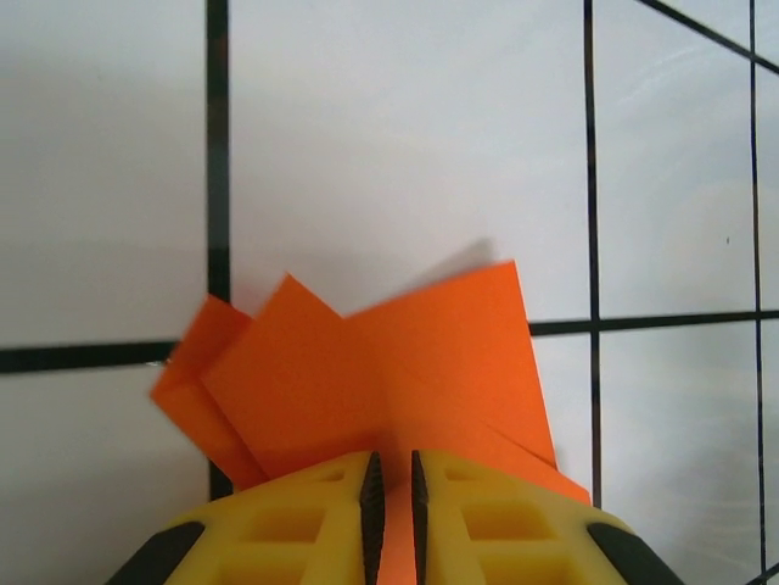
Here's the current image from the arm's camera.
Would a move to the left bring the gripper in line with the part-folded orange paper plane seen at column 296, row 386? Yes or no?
yes
